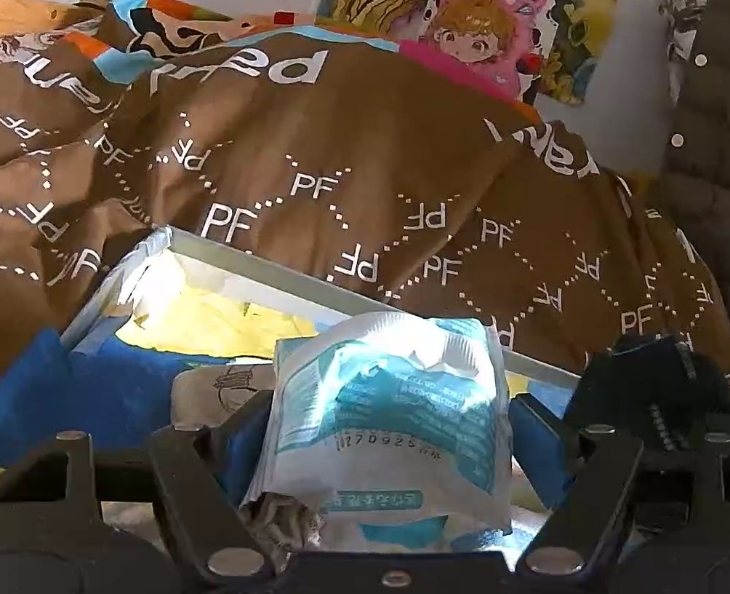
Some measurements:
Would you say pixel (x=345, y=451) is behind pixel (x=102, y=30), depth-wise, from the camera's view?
No.
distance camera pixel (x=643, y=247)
20.1in.
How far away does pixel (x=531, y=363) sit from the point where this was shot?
14.8in.
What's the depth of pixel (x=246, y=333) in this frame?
12.6in.
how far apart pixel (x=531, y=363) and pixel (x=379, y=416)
10.8in.
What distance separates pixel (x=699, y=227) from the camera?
25.8in.
